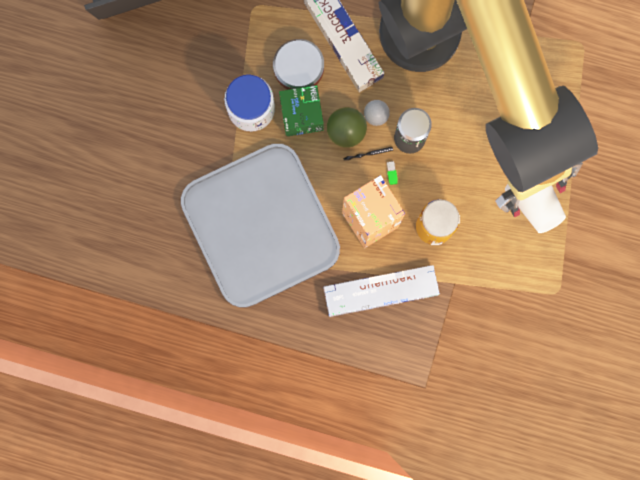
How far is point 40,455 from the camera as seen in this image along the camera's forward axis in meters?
3.04

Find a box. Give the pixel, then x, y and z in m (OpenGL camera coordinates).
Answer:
(301, 110), at (-0.030, 0.211, -2.281)

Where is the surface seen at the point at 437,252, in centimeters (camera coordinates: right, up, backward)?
(19.5, -2.1, -232.5)

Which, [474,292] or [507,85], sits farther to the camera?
[474,292]

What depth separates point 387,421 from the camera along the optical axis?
304.3 centimetres

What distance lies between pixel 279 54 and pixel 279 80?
4.3 cm

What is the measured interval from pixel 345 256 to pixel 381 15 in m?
0.41

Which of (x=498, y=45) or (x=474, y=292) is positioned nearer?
(x=498, y=45)

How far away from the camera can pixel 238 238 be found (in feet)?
7.63

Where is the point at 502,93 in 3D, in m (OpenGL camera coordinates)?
(0.237, 0.190, -1.817)

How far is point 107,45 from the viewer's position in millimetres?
2362

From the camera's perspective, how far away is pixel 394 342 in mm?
2311

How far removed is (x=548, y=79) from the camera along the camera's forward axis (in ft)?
5.97

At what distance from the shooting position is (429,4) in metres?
2.06

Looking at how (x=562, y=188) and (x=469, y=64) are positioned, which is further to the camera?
(x=469, y=64)

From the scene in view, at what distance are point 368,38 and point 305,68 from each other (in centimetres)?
12.6

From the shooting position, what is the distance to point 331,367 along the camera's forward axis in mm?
3055

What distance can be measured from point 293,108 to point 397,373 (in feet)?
1.53
